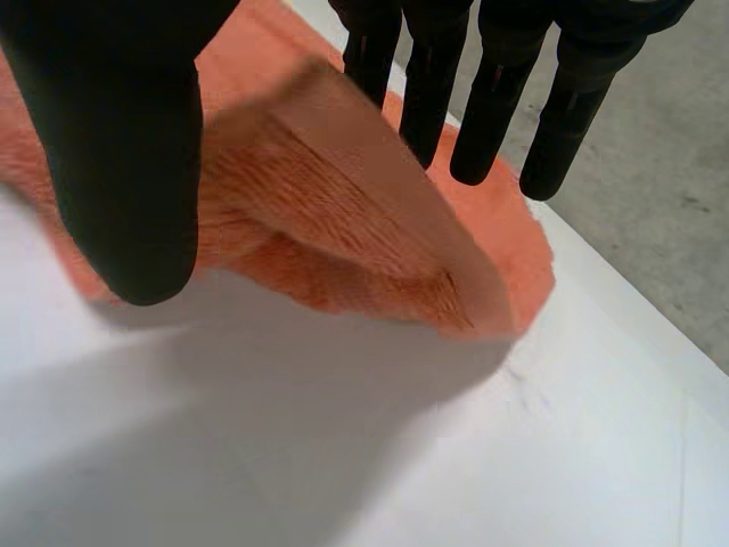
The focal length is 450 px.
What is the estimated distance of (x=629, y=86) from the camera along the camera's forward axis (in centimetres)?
51.2

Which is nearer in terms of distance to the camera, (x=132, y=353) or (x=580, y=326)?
(x=132, y=353)

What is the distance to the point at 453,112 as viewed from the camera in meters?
0.645

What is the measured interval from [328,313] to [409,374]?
0.139ft

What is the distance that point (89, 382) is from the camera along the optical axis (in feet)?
0.391

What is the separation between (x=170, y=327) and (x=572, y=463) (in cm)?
19.1

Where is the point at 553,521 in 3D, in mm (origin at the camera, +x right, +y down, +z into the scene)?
(79, 103, 181)

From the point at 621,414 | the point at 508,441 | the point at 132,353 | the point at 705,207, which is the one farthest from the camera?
the point at 705,207

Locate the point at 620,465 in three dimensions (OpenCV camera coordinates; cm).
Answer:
(13.8, 10.4, 23.6)

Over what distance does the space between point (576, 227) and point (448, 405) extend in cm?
46.5

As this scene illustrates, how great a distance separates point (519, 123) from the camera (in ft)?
1.943

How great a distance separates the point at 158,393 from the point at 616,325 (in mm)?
384

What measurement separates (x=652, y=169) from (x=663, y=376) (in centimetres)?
26.6

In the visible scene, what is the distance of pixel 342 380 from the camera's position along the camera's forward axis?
16.6cm

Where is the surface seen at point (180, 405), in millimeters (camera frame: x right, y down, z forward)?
(-51, 39, 128)

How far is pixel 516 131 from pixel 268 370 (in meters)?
0.551

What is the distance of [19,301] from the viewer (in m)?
0.123

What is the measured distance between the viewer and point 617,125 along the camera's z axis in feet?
1.726

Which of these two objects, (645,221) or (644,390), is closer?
(644,390)

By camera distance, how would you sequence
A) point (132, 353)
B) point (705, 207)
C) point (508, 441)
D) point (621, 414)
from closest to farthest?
point (132, 353) → point (508, 441) → point (621, 414) → point (705, 207)

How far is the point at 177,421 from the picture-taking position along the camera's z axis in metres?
0.125

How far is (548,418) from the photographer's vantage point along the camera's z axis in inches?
8.86

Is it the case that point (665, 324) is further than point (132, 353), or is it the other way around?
point (665, 324)
